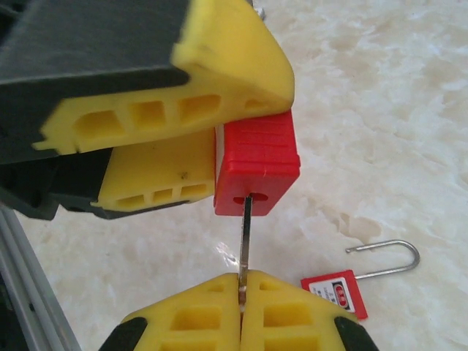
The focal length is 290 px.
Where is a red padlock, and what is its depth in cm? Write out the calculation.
Position in the image: (257, 164)
Edge pixels: (222, 163), (300, 163)
Size in pixels = 300 - 222 = 78 px
Actual size ≈ 2.1 cm
Depth = focal length * actual size / size in pixels = 290 * 2.1 / 78 = 7.8 cm
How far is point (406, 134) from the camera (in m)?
0.308
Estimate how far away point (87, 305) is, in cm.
32.3
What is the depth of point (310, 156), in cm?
33.1
